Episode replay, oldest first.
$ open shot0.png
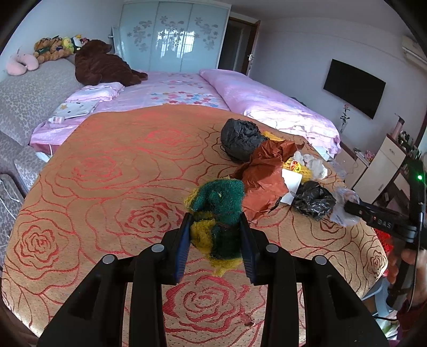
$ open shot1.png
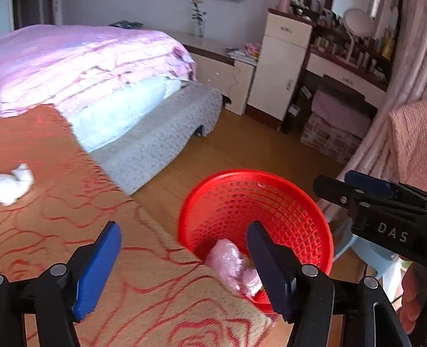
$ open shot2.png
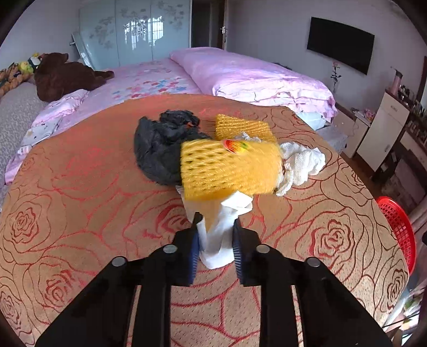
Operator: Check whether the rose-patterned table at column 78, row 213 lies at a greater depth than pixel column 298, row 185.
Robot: nope
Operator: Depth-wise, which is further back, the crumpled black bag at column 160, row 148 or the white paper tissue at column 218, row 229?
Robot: the crumpled black bag
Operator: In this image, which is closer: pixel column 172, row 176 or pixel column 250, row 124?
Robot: pixel column 172, row 176
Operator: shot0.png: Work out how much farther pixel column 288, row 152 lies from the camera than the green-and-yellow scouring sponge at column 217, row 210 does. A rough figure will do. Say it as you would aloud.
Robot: five centimetres
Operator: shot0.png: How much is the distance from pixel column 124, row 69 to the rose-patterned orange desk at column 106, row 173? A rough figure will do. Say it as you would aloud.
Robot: one hundred forty-two centimetres
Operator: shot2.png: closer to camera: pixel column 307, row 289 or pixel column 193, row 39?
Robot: pixel column 307, row 289
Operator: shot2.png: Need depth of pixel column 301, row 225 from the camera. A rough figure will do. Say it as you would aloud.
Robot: fourteen centimetres
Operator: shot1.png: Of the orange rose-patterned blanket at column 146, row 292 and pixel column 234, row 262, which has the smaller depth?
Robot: the orange rose-patterned blanket at column 146, row 292
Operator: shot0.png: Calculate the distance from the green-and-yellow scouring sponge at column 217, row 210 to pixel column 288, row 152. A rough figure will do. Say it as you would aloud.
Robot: ten centimetres
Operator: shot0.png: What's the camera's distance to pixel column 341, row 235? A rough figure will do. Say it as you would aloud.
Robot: eighteen centimetres
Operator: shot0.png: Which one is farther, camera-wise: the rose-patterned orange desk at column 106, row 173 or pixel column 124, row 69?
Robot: pixel column 124, row 69
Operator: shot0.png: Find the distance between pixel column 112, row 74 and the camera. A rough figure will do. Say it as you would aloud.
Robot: ninety-four centimetres
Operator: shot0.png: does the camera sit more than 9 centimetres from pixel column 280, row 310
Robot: nope
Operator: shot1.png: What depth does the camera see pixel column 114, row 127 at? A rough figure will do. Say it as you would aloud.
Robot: seventy-five centimetres
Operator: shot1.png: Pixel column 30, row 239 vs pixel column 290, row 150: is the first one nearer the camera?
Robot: yep
